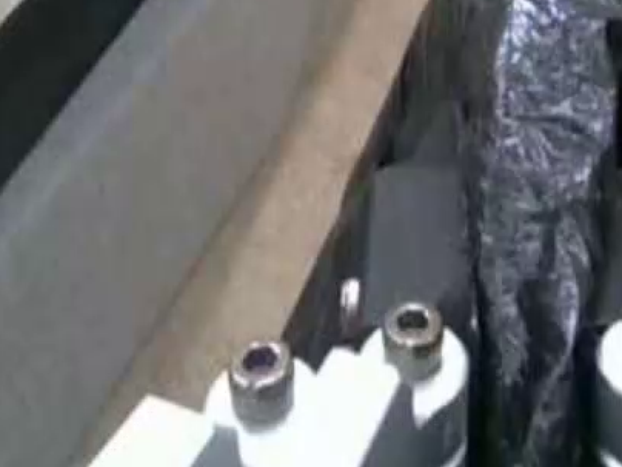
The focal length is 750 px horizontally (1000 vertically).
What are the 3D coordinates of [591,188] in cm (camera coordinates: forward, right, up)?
(10.4, 4.0, 0.5)

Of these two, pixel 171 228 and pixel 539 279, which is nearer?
pixel 539 279

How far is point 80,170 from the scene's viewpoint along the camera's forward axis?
508mm

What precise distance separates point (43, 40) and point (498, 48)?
0.406 m

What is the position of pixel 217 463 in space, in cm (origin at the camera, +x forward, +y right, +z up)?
(8.7, -1.0, -1.9)

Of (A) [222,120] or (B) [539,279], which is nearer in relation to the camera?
(B) [539,279]

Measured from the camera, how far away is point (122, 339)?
0.592m

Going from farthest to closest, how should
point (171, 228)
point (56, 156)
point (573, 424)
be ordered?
point (171, 228) → point (56, 156) → point (573, 424)

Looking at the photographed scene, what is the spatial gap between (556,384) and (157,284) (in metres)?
0.543

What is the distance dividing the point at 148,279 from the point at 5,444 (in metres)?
0.144

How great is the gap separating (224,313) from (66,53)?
0.218 meters

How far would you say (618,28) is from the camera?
0.116 metres

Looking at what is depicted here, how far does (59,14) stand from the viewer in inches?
18.87

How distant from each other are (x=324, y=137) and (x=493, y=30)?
2.089 feet

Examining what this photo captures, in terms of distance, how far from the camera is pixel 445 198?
117 millimetres

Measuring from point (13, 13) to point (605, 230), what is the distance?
1.326 ft

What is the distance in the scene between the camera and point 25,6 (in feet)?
1.467

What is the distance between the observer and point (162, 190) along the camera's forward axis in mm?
598

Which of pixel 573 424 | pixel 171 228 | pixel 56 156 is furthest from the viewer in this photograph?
pixel 171 228

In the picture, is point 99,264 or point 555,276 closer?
point 555,276

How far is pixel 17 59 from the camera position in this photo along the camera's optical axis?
1.484 feet

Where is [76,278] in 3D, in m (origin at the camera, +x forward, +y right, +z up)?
(0.528, -0.151, -0.020)

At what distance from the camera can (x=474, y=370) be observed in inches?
3.99
